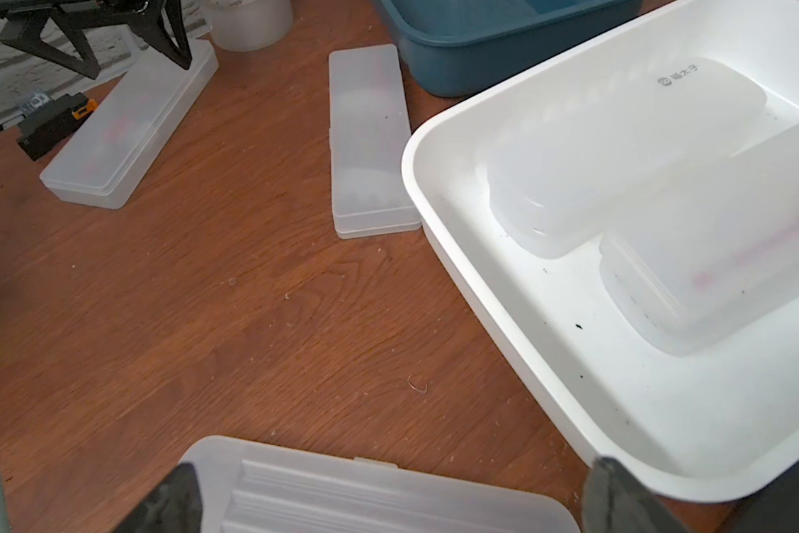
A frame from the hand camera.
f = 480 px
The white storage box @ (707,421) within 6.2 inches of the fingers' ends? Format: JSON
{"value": false}
